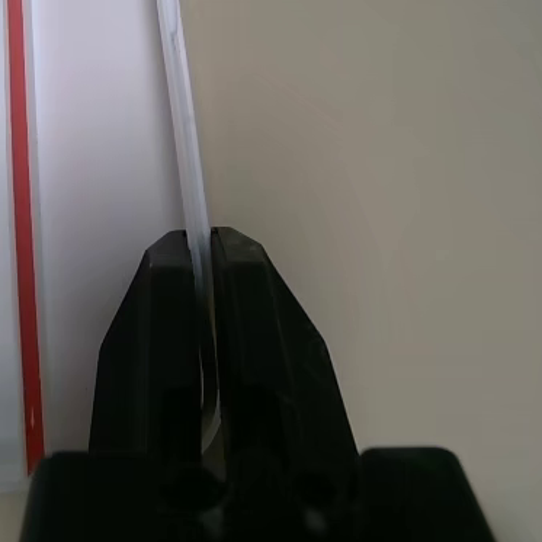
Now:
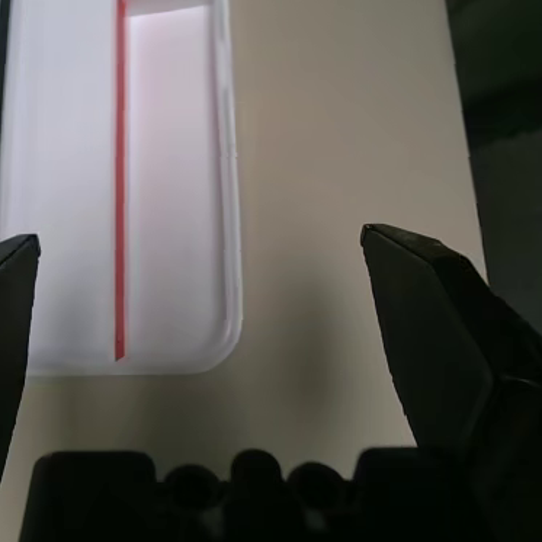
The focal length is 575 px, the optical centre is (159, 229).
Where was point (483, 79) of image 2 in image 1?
out of view
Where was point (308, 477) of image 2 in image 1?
on the gripper
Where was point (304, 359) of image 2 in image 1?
out of view
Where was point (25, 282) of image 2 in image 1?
on the gripper
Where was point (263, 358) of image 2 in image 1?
out of view
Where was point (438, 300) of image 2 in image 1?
on the gripper
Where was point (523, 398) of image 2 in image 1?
on the gripper
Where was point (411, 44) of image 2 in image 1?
out of view
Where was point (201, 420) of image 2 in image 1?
out of view
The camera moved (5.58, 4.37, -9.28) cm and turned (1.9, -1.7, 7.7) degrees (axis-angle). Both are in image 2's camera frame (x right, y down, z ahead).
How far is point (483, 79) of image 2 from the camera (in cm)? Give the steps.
Match in image 1: out of view, so can't triangulate
Estimated depth ≈ 36.9 cm
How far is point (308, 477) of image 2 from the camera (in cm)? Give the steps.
Match in image 1: it moves with the camera, so can't triangulate
Estimated depth ≈ 6.4 cm
